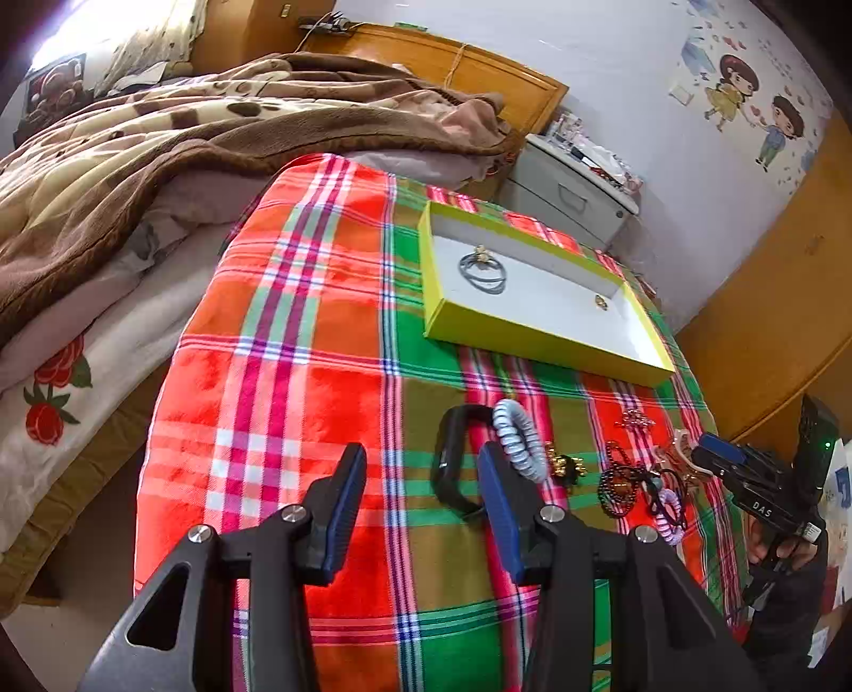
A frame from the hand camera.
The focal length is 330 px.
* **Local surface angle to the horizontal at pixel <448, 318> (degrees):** 89
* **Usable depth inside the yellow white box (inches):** 1.2
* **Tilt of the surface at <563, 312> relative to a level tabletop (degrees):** 0
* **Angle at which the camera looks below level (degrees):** 46
